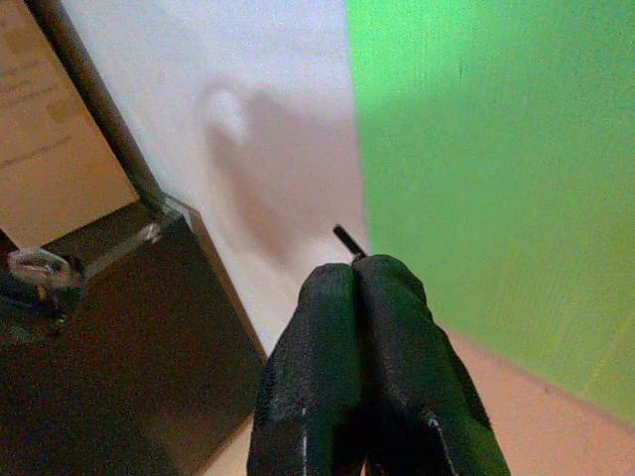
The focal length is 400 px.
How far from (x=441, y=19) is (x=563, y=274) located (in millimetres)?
133

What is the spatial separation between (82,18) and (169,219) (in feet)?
0.85

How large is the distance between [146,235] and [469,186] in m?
0.46

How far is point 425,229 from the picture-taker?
247 mm

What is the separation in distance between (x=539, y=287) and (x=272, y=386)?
19.3 centimetres

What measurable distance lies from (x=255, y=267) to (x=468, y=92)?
1.344 ft

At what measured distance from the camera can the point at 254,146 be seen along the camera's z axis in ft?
1.15

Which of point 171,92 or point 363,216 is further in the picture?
point 171,92

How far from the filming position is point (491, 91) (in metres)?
0.17

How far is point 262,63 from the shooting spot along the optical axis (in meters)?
0.28

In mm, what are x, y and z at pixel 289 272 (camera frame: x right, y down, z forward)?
(-33, 42, 462)

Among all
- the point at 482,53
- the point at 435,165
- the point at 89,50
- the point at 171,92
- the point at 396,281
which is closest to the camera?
the point at 396,281

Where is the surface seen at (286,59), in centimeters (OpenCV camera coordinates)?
(-2.0, -11.4, 25.5)

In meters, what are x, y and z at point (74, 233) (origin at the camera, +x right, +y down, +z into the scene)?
(-0.358, -0.004, 0.583)

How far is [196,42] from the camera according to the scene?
12.57 inches

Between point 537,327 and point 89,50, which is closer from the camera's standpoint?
point 537,327

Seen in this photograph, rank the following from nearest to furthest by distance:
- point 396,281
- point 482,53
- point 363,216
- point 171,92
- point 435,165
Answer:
point 396,281 → point 482,53 → point 435,165 → point 363,216 → point 171,92

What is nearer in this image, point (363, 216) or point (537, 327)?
point (537, 327)

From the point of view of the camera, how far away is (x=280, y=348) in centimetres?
6.8

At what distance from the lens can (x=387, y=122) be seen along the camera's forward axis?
0.725 feet

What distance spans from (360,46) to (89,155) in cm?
47.7

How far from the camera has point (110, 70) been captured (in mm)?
492

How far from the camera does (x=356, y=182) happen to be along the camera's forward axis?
27.2 cm
